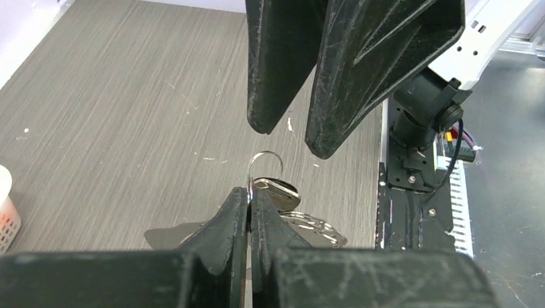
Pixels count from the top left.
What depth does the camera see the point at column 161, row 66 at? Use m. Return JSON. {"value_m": 0.665}
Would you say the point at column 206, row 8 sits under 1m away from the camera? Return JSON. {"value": true}
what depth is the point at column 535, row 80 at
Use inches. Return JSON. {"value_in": 26.0}
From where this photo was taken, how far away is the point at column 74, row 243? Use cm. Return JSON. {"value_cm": 47.0}
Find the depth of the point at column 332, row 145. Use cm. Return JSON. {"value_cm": 12.9}
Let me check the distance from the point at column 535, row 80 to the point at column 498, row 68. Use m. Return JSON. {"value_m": 0.066}
